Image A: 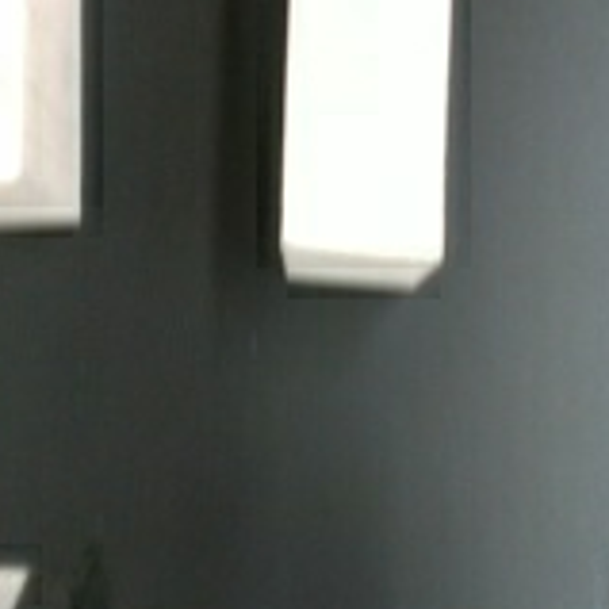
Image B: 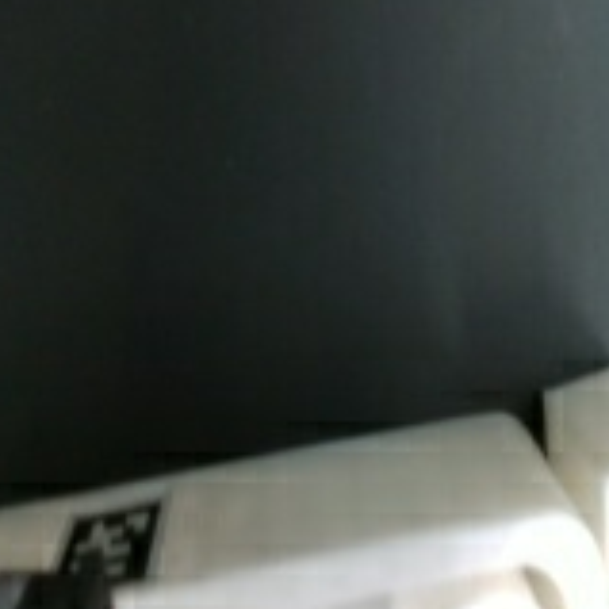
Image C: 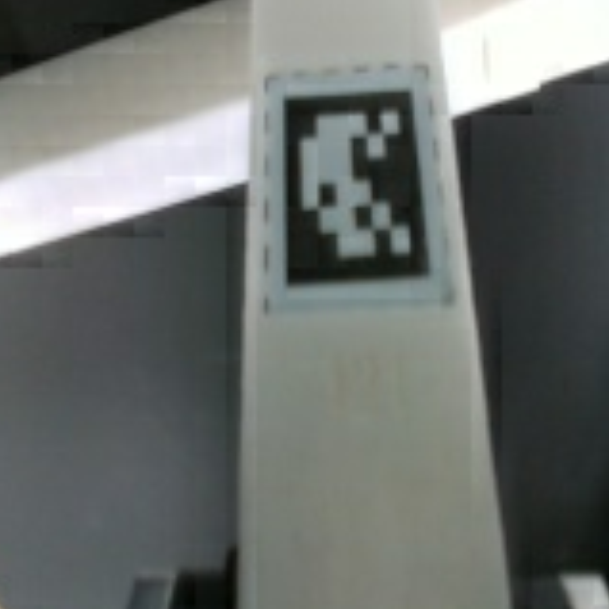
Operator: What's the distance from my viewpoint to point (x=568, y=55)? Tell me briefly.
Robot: Maybe 17.7 cm.
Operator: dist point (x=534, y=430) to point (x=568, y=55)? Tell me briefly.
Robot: 19.2 cm or so.
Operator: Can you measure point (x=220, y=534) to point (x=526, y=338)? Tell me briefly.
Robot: About 21.1 cm apart.
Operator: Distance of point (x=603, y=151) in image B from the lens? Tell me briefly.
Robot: Around 14.8 cm.
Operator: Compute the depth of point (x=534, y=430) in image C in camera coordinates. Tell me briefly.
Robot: Point (x=534, y=430) in image C sits about 34.2 cm away.
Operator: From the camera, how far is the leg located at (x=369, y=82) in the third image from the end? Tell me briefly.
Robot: About 11.4 cm.
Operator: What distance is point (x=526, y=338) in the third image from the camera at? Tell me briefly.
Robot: That's 30.0 cm.
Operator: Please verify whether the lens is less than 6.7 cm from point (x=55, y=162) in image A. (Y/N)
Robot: N
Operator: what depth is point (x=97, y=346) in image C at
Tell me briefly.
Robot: It's 30.1 cm away.
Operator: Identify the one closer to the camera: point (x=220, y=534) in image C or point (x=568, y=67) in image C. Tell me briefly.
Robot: Closer: point (x=568, y=67) in image C
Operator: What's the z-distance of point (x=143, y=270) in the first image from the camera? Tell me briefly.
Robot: About 14.3 cm from the camera.
